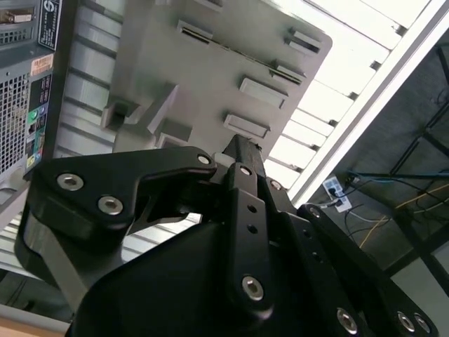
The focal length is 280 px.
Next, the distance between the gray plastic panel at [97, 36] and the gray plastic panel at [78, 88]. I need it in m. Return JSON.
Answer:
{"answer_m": 0.072}
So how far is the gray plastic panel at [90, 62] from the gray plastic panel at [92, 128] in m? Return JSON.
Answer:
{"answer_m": 0.088}
